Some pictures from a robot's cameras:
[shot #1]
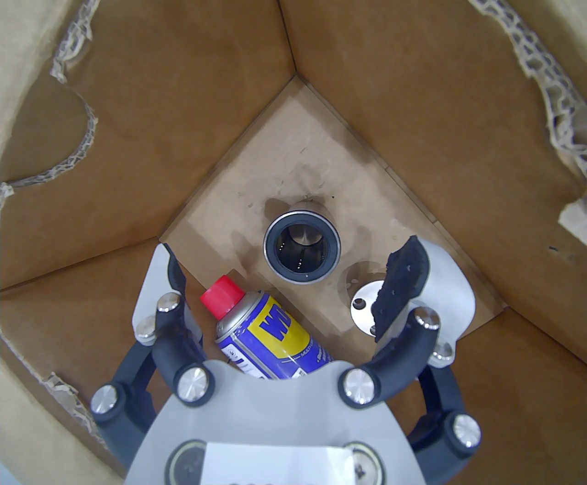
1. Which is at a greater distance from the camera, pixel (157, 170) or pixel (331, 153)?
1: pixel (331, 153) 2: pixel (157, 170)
1
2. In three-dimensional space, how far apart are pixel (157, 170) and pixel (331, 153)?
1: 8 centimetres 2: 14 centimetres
2
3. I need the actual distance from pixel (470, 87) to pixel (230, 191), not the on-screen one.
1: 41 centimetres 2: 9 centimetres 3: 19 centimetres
3
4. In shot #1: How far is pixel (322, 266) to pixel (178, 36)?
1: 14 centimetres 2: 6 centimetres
1
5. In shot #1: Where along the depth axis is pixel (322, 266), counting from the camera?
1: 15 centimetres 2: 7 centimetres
1
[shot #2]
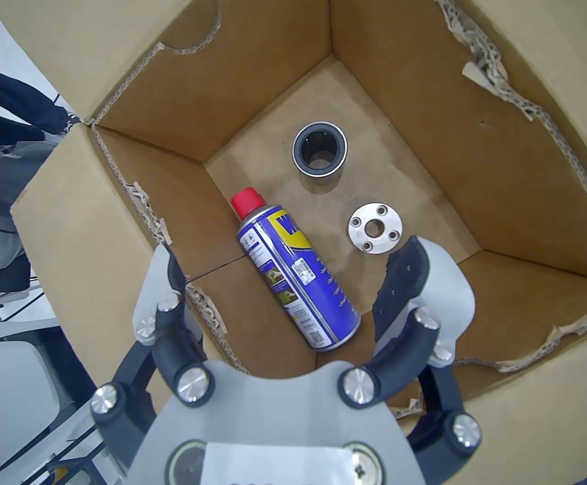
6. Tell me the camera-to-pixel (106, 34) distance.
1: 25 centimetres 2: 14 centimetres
2
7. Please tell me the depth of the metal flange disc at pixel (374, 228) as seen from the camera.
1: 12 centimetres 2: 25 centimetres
2
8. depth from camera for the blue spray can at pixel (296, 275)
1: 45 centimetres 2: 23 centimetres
2
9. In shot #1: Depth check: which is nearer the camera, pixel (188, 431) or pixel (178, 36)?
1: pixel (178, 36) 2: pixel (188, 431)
2
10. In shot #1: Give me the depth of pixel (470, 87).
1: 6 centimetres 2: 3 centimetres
1
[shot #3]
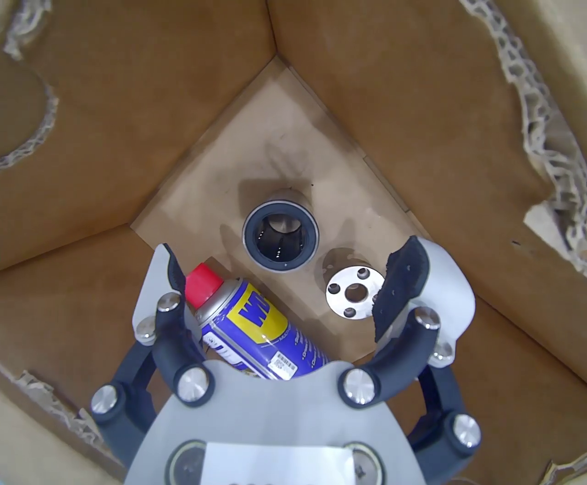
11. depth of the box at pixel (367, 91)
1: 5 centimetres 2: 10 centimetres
2
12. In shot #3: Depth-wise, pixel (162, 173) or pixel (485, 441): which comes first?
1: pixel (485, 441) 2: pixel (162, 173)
1
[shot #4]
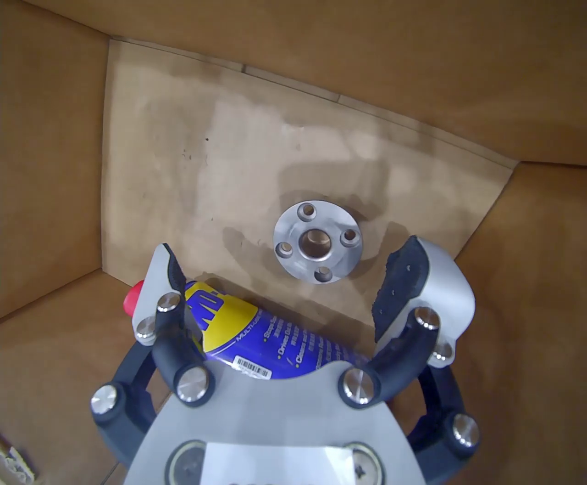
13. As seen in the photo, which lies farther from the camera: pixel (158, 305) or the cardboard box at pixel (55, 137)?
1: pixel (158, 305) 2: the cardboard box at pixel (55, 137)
2
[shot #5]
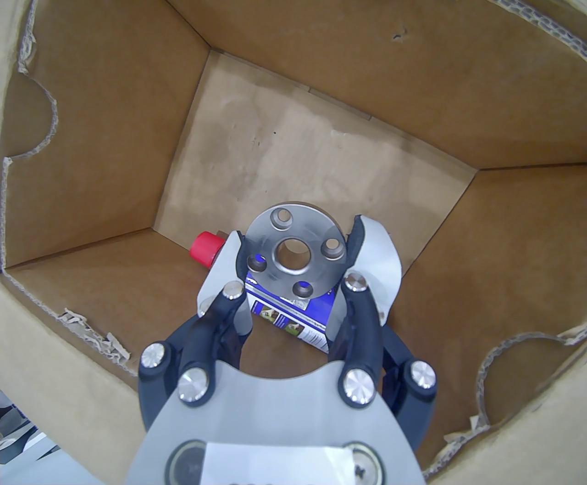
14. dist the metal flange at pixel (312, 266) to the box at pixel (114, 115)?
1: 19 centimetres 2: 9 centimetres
1
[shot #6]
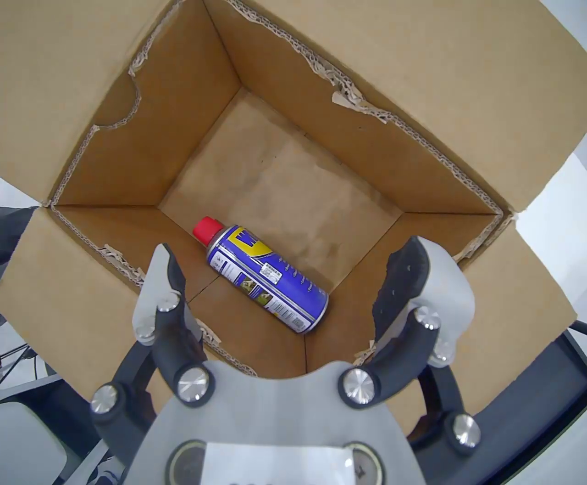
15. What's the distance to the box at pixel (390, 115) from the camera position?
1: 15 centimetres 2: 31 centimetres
1
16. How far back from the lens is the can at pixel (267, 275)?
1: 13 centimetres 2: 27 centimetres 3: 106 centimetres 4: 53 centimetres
2
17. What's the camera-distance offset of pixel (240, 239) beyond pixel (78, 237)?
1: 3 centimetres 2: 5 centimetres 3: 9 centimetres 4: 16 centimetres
3
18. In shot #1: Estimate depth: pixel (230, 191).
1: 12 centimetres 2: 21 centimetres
2
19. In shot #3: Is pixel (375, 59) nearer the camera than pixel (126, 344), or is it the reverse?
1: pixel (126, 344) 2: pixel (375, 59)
2
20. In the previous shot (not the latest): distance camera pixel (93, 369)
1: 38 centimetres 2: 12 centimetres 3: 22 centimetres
2
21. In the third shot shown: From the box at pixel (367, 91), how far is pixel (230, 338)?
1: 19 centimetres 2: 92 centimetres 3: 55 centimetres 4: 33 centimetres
1
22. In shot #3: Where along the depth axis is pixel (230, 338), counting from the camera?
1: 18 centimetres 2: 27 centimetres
1
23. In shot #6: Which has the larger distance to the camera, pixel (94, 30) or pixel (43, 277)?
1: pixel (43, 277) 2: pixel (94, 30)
1
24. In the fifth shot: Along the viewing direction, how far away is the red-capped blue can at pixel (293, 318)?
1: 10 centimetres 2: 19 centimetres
2
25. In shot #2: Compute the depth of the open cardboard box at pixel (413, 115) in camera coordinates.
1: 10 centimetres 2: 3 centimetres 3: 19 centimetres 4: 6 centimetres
3
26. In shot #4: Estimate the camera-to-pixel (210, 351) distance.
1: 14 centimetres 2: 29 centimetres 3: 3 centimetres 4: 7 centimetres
1
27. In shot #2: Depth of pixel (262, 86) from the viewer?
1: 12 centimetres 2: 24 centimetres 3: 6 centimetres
2
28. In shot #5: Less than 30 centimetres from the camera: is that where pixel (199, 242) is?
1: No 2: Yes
2
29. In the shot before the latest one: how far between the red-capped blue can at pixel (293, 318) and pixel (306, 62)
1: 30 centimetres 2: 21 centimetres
2
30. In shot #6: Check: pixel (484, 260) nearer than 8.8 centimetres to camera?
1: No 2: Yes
1
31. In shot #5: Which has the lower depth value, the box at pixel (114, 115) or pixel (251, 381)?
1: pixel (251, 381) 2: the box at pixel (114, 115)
1
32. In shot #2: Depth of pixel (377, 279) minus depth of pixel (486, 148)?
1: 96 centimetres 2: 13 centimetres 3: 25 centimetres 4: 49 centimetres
2
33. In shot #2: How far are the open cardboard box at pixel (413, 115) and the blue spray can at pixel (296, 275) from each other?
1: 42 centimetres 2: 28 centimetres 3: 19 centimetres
3
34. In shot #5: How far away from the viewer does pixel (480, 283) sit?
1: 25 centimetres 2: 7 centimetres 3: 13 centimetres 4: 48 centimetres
3
